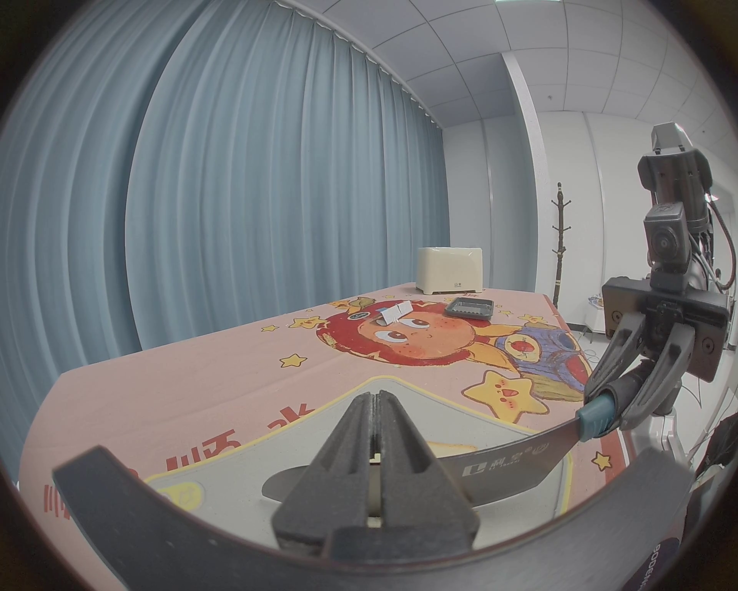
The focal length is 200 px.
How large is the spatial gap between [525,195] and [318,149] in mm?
2516

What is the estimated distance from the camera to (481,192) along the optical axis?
7.733 feet

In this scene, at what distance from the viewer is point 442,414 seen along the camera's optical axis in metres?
0.151

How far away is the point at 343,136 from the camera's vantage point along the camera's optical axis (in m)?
1.131

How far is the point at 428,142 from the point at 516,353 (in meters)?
2.786

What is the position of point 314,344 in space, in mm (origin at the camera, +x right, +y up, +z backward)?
(-86, -80, -308)

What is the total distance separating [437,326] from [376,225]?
1.268 m

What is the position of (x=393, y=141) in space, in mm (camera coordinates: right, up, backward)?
(221, 1395, -1541)

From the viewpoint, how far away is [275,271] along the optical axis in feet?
3.082

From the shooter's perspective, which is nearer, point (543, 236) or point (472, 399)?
point (472, 399)

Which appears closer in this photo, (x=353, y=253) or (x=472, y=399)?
(x=472, y=399)

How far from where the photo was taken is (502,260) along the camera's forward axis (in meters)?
2.369

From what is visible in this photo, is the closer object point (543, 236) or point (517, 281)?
point (543, 236)

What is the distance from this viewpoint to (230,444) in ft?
0.376

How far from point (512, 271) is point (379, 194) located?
6.708ft

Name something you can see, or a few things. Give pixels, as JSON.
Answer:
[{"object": "blade", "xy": [506, 466]}]

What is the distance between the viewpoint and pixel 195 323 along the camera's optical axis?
0.654 metres

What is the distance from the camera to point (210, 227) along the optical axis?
27.72 inches
